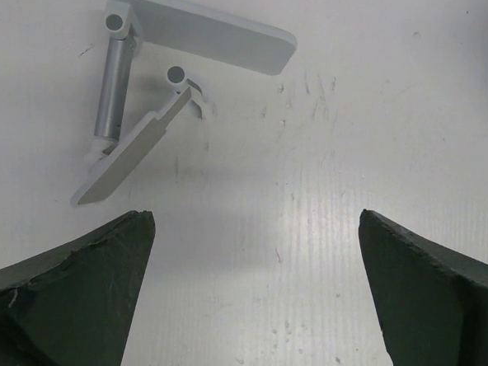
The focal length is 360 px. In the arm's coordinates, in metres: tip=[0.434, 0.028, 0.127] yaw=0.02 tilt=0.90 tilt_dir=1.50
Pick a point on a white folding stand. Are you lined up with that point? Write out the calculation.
White folding stand: pixel (149, 17)
Where the gripper would land if lowered straight down: (240, 199)
Gap right in the picture ≈ -0.057 m
Gap up in the picture ≈ 0.111 m
Picture right, in the arm's axes = (cos(yaw), sin(yaw)) = (cos(0.02), sin(0.02)) = (1.000, 0.020)
Picture up, in the arm's axes = (-sin(yaw), cos(yaw)) = (-0.020, 1.000)
Move = gap right × picture right + gap up × picture up = -0.057 × (1.000, 0.020) + 0.111 × (-0.020, 1.000) = (-0.059, 0.110) m
New position = tip + move = (0.434, 0.028) + (-0.059, 0.110) = (0.375, 0.138) m
Distance to move = √((-0.059)² + 0.110²) = 0.125 m
Lined up (within 0.02 m)? 0.125 ≥ 0.02, so no
